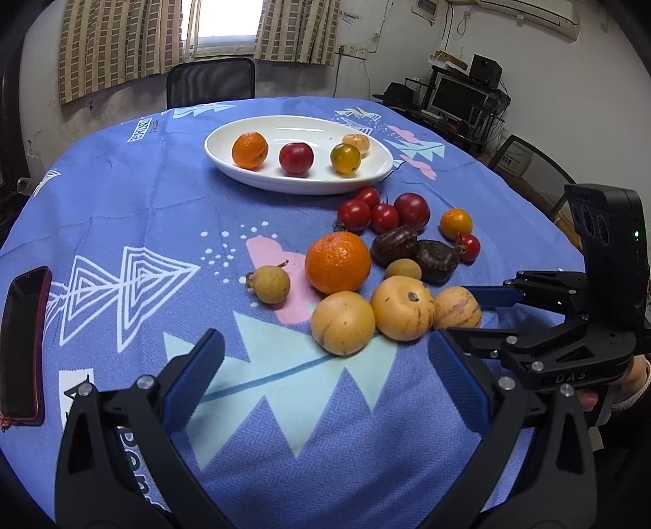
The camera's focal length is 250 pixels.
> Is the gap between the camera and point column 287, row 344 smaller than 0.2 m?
yes
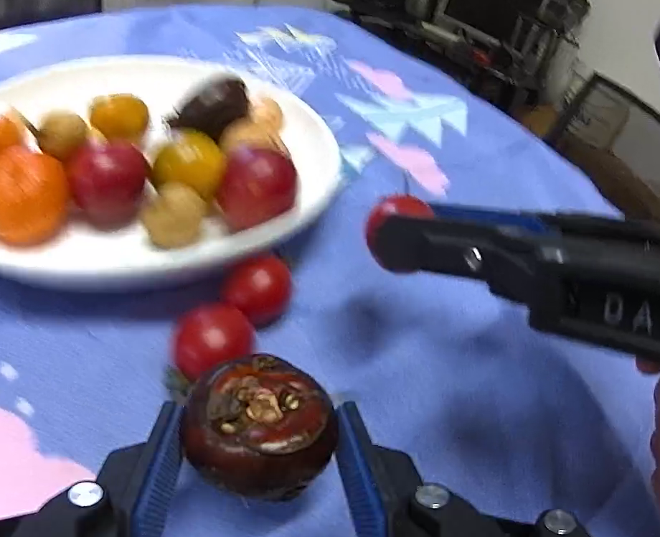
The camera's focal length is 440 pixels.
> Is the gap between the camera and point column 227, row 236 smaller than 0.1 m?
no
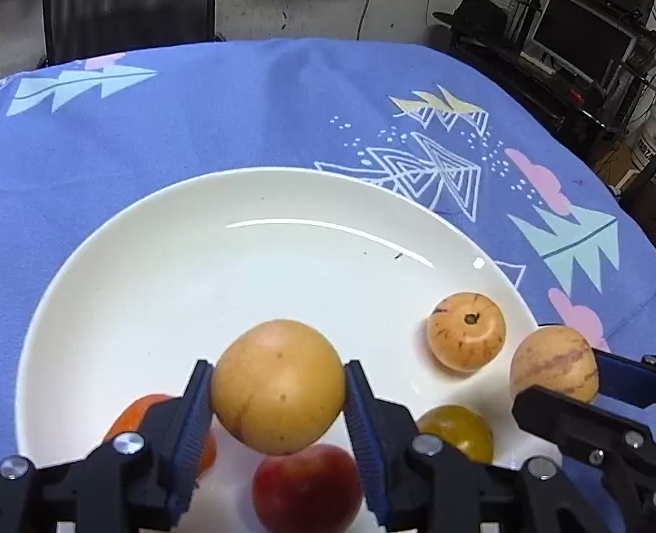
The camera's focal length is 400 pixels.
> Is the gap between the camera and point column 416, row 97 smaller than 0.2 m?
no
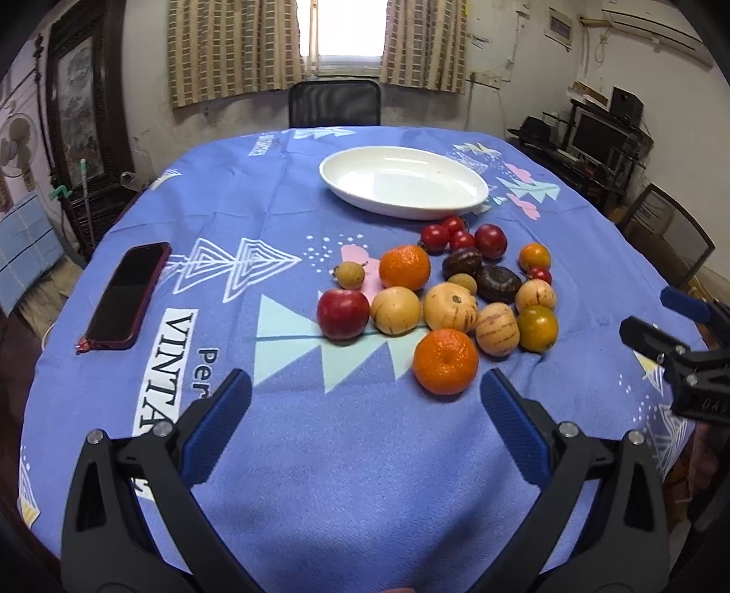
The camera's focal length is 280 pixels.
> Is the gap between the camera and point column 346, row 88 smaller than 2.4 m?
yes
